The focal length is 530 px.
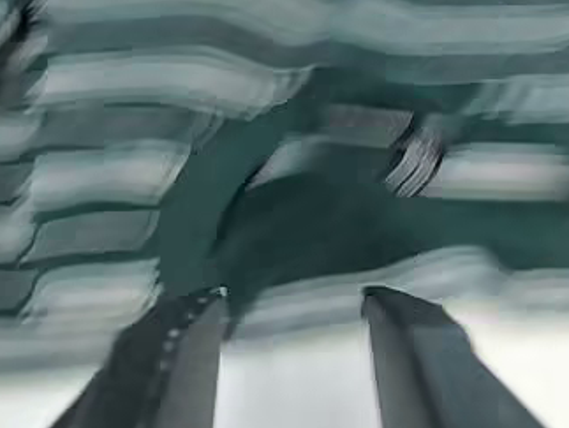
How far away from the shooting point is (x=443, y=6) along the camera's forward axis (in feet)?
0.767

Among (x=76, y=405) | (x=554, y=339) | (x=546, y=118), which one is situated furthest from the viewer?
(x=546, y=118)

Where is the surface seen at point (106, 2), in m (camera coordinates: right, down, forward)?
(-0.069, -0.080, 0.220)

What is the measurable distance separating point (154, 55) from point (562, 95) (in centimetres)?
15.1

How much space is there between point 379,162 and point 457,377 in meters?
0.128

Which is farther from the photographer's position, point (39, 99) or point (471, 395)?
point (39, 99)

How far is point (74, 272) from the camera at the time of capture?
161mm

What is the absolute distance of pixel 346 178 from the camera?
182mm

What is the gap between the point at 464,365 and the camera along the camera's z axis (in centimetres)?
6.5

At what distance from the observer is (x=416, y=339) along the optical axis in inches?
2.75

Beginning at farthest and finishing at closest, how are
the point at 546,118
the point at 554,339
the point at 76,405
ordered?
the point at 546,118
the point at 554,339
the point at 76,405

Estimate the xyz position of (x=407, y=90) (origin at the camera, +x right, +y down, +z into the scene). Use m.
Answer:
(0.044, -0.044, 0.203)

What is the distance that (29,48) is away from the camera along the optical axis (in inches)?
8.24

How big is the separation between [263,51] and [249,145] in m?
0.043

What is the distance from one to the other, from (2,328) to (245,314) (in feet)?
0.230

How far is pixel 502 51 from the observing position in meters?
0.219

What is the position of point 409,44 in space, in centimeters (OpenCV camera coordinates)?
(4.8, -6.3, 21.8)

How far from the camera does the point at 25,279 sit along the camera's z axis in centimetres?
15.9

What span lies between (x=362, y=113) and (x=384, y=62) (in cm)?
2.8

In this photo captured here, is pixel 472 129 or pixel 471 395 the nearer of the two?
pixel 471 395

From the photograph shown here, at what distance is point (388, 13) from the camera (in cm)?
22.9

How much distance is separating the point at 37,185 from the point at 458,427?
0.159 metres

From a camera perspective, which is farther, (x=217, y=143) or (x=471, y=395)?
(x=217, y=143)
